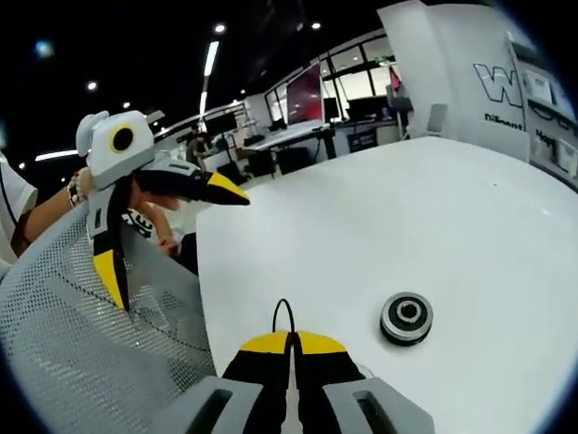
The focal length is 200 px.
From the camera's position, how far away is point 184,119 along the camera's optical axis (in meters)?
4.370

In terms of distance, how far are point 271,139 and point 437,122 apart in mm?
1923

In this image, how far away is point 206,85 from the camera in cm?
333.3

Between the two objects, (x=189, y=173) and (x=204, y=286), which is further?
(x=204, y=286)

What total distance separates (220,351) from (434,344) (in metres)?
0.181

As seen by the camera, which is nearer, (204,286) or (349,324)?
(349,324)

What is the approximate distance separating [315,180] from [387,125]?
2.006 metres

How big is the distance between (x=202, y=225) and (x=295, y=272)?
0.902ft

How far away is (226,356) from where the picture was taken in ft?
0.440

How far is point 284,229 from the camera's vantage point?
30.2cm

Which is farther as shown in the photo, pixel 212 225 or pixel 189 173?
pixel 212 225

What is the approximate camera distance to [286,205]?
1.248 feet

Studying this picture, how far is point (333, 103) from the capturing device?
7.849 ft

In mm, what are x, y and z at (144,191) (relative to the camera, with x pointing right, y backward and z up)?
(-166, -183, 33)

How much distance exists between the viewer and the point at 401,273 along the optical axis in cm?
17.0

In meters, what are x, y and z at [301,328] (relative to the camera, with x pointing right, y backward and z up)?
(0.010, -0.149, -0.093)

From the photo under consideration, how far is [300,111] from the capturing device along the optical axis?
0.698m

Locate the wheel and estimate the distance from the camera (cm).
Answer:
[407,318], 10.8 cm

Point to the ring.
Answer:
(282,303)
